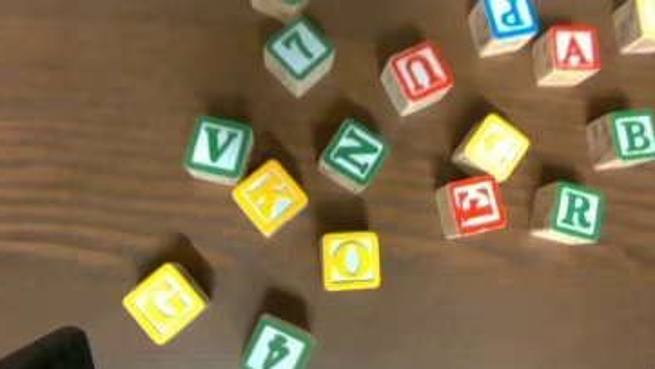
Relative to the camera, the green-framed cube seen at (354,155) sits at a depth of thirty-three centimetres.
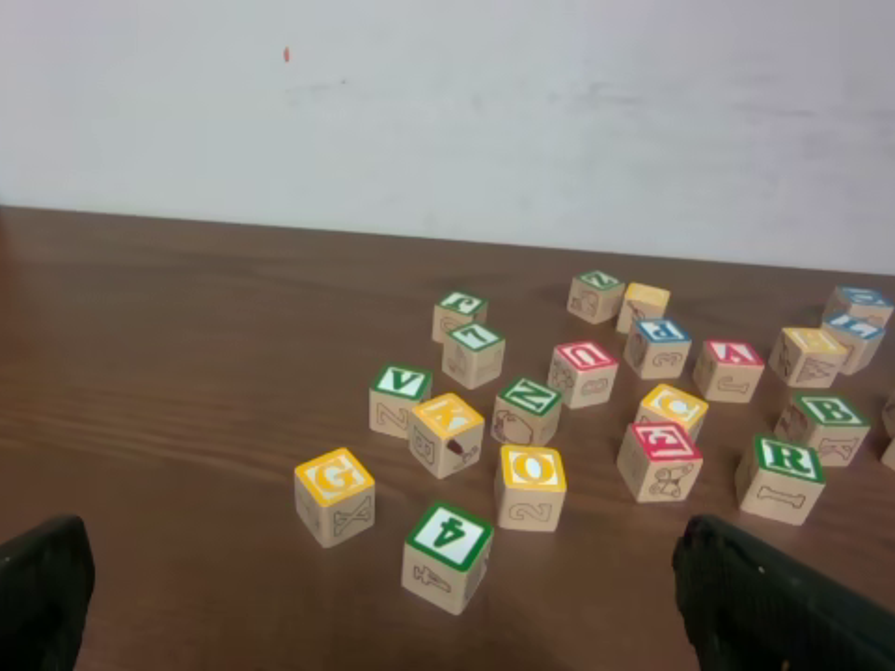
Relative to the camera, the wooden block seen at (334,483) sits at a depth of twenty-nine centimetres.
